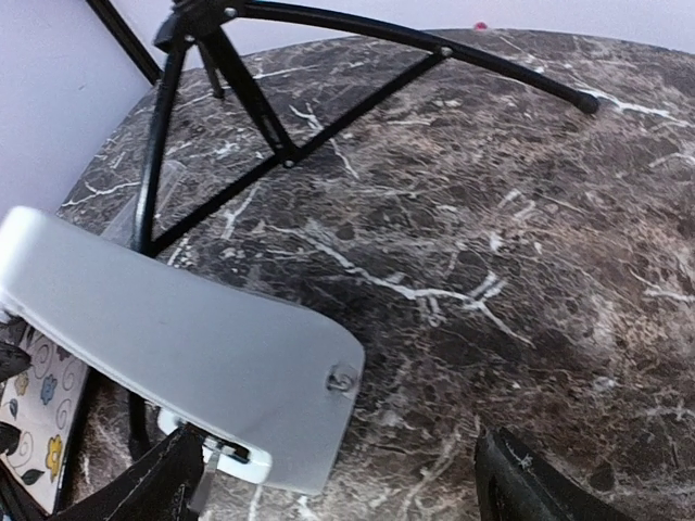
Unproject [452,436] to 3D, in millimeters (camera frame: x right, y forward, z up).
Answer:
(66, 191, -101)

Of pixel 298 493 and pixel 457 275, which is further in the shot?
pixel 457 275

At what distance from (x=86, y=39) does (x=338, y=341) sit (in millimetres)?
811

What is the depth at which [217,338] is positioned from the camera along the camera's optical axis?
131mm

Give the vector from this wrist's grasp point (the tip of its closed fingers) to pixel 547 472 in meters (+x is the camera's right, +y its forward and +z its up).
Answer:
(0.046, -0.030, 0.006)

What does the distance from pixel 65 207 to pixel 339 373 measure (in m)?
0.62

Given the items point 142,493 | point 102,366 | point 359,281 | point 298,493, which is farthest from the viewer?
point 359,281

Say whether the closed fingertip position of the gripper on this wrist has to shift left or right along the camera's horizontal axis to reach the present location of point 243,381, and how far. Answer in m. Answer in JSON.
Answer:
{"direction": "left", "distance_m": 0.038}

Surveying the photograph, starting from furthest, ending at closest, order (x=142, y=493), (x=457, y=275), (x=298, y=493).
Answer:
(x=457, y=275)
(x=298, y=493)
(x=142, y=493)

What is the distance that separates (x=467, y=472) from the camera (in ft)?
0.58

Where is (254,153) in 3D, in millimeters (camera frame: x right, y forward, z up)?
(-91, 392, 119)

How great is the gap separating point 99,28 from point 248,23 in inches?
14.56

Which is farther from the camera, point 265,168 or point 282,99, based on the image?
point 282,99

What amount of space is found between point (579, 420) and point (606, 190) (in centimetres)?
17.1

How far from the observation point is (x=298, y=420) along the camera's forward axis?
17.2cm

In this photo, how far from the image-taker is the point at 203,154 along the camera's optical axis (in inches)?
17.01

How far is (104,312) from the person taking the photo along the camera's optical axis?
0.306 feet

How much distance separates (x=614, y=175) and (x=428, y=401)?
0.733ft

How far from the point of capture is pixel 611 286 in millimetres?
196

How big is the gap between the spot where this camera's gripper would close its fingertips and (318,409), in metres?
0.10

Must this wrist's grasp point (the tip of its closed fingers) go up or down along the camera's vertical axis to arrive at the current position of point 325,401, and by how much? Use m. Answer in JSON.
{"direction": "down", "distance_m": 0.023}

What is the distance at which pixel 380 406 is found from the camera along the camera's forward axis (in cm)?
21.5

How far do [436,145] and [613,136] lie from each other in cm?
16.3

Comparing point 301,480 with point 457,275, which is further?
point 457,275

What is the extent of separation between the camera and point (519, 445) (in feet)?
0.25

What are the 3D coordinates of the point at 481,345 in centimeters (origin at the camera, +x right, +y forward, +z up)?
(8.8, 21.2, -5.1)

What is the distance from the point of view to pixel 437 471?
18.3 centimetres
